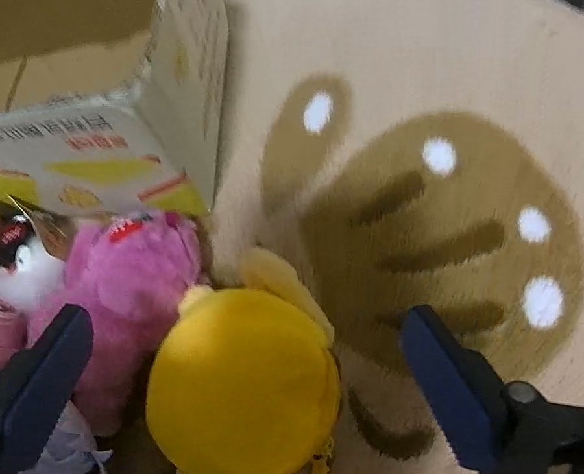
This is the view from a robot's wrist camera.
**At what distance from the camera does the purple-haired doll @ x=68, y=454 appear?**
About 0.125m

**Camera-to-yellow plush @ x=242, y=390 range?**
About 0.144m

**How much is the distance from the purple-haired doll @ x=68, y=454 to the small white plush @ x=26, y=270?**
About 0.094m

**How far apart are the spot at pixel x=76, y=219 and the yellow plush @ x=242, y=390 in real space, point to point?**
About 0.144m

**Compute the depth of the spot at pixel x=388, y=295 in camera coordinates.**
About 0.192m

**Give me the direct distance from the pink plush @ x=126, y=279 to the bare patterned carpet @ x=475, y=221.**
About 0.176m

